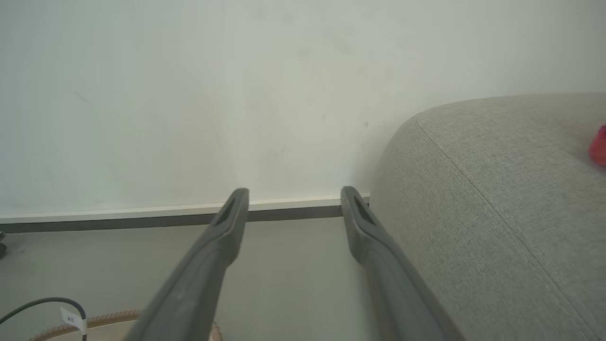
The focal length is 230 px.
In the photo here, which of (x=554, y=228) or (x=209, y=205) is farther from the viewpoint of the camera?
(x=209, y=205)

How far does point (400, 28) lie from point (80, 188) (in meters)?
0.782

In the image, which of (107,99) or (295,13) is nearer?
(295,13)

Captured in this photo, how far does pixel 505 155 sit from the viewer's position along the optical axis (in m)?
0.202

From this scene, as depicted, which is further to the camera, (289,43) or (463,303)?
(289,43)

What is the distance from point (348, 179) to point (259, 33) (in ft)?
1.144

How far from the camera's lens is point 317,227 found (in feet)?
1.944

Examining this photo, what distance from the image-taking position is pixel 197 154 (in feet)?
1.654

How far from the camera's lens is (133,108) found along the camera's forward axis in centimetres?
43.9

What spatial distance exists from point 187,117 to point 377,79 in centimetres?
36.3

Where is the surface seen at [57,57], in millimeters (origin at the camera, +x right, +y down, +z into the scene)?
(-426, -195, 381)

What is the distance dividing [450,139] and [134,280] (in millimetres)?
627

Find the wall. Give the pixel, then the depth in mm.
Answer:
[236,95], 427 mm

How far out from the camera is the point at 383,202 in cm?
35.3

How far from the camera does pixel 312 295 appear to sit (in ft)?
1.493

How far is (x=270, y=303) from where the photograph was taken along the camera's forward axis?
17.93 inches

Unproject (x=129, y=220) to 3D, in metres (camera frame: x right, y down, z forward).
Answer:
(-0.464, 0.138, 0.612)

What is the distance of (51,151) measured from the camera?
492 millimetres
